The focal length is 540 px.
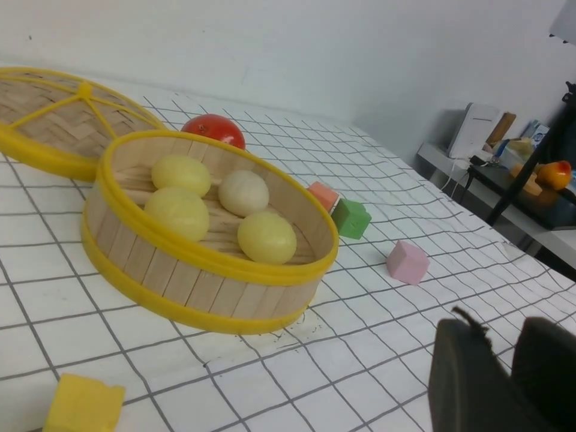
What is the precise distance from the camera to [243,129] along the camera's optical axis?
86.1 centimetres

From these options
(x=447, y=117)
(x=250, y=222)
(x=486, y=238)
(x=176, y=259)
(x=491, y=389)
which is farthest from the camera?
(x=447, y=117)

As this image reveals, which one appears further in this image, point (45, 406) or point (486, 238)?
point (486, 238)

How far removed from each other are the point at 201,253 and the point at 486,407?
0.32 meters

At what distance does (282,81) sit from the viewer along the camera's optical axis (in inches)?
39.69

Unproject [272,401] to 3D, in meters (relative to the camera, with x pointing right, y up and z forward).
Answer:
(-0.011, -0.130, 0.380)

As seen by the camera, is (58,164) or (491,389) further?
(58,164)

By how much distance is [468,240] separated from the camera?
0.87m

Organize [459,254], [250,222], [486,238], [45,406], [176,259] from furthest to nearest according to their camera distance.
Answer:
[486,238]
[459,254]
[250,222]
[176,259]
[45,406]

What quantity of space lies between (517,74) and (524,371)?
1.67m

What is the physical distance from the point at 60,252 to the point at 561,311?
2.242 ft

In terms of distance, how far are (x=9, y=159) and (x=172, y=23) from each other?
38.4cm

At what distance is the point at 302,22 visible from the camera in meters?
0.94

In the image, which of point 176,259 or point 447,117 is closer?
point 176,259

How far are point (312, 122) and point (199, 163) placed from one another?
0.60 m

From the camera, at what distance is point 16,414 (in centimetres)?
29.3

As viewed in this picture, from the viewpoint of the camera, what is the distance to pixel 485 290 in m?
0.72

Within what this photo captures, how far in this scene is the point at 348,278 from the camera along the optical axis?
1.924ft

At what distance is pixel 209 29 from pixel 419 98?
0.67 m

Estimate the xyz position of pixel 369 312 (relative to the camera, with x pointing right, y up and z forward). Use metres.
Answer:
(0.082, -0.097, 0.543)

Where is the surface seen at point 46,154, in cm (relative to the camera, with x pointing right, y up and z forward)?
(-22.2, 5.7, 50.0)

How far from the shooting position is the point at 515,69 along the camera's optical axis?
1574 millimetres

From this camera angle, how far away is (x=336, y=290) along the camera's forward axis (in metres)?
0.55
